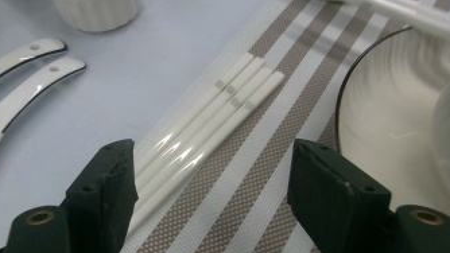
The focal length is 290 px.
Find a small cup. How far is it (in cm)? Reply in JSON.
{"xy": [97, 0], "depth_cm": 18.6}
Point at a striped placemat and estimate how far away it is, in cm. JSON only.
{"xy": [222, 246], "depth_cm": 14.1}
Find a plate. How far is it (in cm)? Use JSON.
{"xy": [396, 78], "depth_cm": 17.2}
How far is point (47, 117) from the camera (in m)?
0.18
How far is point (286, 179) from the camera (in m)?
0.16
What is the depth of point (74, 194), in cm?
6.7
